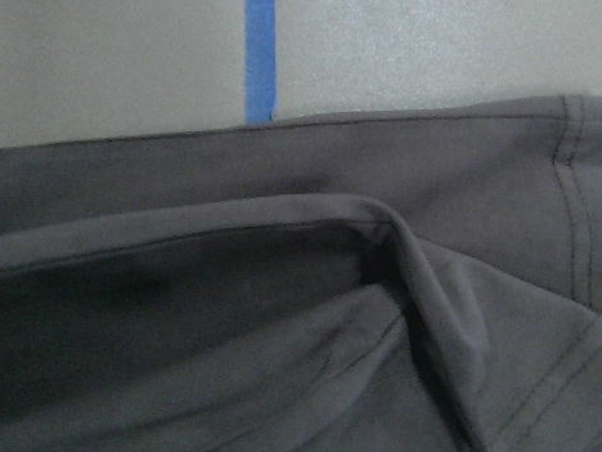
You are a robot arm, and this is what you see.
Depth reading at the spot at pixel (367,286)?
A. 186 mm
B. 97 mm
A.
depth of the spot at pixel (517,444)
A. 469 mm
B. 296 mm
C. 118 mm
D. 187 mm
D.
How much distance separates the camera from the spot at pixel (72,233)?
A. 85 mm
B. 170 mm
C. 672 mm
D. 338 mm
B.
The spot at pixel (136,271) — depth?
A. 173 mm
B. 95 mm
A.
